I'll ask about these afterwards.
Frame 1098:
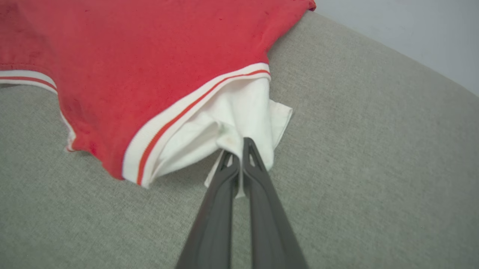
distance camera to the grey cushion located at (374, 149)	7.0in
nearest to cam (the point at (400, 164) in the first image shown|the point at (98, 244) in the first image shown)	the point at (98, 244) in the first image shown
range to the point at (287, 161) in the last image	6.3in
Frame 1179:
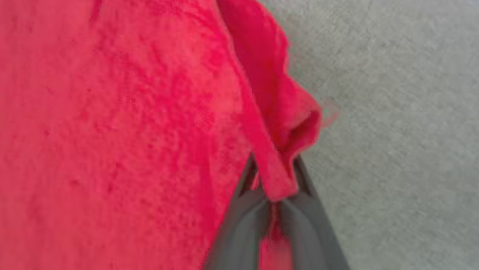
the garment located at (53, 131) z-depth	5.9in
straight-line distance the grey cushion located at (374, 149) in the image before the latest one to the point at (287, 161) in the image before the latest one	3.7in
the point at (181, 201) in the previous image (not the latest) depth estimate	5.4in
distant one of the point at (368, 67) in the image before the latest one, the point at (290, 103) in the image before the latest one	the point at (368, 67) in the image before the latest one
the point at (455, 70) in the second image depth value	5.8in
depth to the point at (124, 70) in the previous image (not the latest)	6.8in
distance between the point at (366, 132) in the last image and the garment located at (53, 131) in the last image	6.0in
